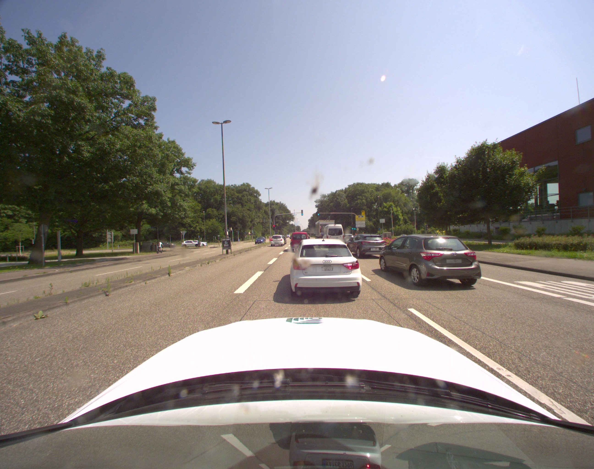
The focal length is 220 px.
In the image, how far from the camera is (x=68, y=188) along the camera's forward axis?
15.5m

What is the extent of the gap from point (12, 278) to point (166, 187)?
11365 mm

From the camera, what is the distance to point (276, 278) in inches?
307

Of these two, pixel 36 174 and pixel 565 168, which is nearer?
pixel 36 174

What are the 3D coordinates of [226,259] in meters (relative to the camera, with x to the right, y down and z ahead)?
(-4.87, 1.68, 14.46)

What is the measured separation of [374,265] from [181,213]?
31.5 meters

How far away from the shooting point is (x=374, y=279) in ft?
23.6

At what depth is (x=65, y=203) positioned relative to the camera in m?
16.1

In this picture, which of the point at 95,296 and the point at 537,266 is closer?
the point at 95,296

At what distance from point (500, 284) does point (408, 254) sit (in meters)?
2.62

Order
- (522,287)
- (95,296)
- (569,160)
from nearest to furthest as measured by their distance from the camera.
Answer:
(95,296) < (522,287) < (569,160)

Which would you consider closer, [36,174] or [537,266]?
[537,266]

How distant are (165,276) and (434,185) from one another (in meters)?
24.7

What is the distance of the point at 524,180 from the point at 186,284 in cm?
2155

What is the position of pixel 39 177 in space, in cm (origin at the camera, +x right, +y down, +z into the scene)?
(-1904, -403, 1618)

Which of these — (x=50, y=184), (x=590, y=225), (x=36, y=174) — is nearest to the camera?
(x=50, y=184)

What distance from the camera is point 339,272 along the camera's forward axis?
4.90 metres

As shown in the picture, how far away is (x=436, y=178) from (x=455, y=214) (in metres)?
5.99

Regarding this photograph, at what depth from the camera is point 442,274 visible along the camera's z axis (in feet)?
19.3

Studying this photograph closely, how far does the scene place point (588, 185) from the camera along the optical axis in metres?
19.8

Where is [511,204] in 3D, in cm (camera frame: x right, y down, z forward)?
(1507, -204, 1592)

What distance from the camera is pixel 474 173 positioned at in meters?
16.5

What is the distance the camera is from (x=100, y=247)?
65.4 metres
